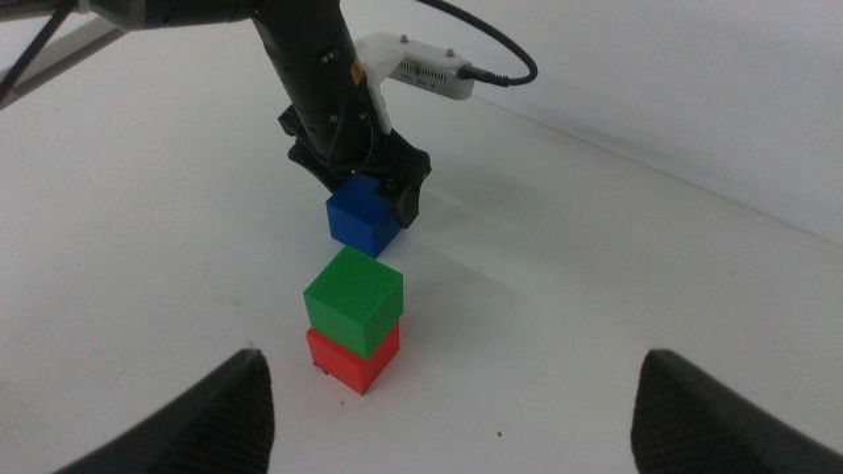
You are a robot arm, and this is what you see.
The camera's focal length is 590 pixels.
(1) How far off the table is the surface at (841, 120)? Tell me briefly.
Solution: Its height is 13.1 cm.
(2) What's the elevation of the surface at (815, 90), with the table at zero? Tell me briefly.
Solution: It's 14.9 cm up.
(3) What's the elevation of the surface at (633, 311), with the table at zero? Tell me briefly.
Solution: Its height is 0.0 cm.
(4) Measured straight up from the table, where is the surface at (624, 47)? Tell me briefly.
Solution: It's 12.9 cm up.
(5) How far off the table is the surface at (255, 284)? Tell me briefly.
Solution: It's 0.0 cm up.
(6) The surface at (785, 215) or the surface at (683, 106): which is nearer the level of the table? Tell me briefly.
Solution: The surface at (785, 215) is lower.
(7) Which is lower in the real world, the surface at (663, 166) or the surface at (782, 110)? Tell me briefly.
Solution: It's the surface at (663, 166).
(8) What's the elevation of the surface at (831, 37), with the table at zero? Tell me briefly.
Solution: It's 19.5 cm up.
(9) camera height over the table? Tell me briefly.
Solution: It's 43.3 cm up.
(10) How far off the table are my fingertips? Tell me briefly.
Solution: The tips are 32.2 cm up.
